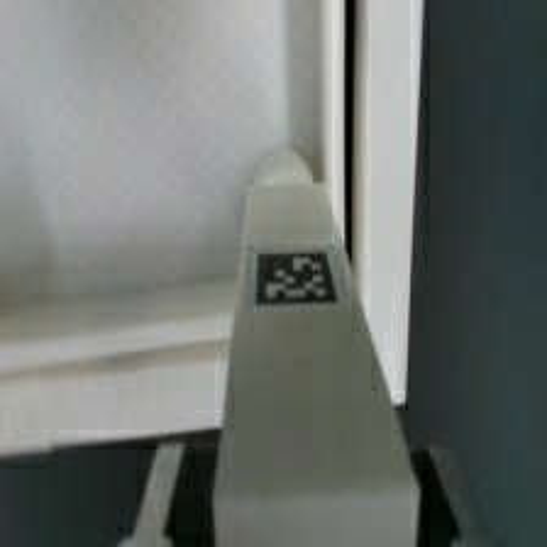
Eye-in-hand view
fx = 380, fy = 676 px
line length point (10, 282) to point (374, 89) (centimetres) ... 18.4
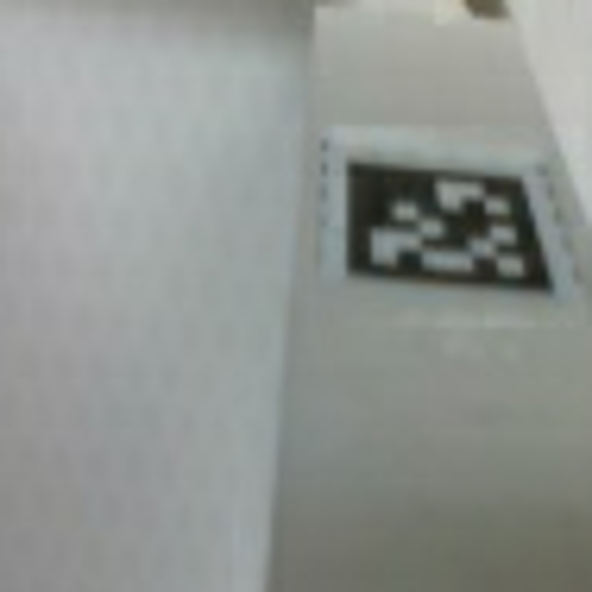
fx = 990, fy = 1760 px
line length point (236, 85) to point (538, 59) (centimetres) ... 5.9
